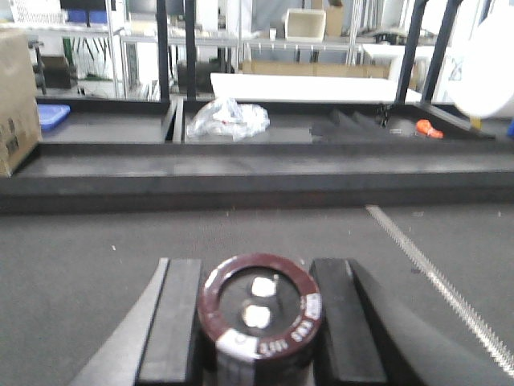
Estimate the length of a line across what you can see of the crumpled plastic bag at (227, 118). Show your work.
Physical size: about 28.7 cm
Opposite edges: (193, 117), (269, 120)
Size in the image = sqrt((269 - 193)^2 + (120 - 117)^2) = 76 px
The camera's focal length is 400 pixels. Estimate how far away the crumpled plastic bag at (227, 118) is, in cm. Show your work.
Distance from the camera = focal length * physical size / size in the image = 400 * 28.7 / 76 = 151.1 cm
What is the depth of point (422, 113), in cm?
180.4
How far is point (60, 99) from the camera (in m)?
1.530
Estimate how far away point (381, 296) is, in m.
0.103
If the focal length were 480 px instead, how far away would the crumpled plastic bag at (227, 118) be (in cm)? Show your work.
Distance from the camera = focal length * physical size / size in the image = 480 * 28.7 / 76 = 181.3 cm
